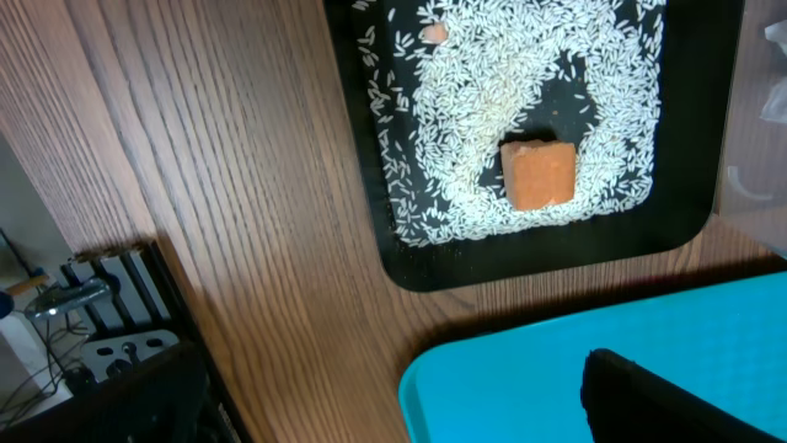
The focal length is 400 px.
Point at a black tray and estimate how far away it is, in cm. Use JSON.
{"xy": [648, 229], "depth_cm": 26.1}
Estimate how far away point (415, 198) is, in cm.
25.2
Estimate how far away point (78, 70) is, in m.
0.219
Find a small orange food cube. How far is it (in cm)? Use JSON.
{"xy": [539, 164], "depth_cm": 22.2}
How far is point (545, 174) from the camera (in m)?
0.224
